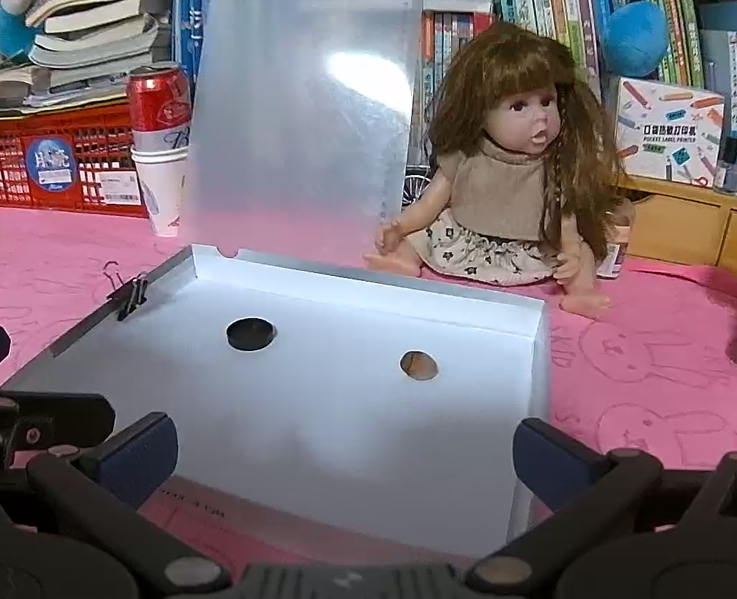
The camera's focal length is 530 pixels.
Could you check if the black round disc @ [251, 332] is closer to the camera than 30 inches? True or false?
True.
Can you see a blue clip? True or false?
False.
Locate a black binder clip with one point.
[129, 289]
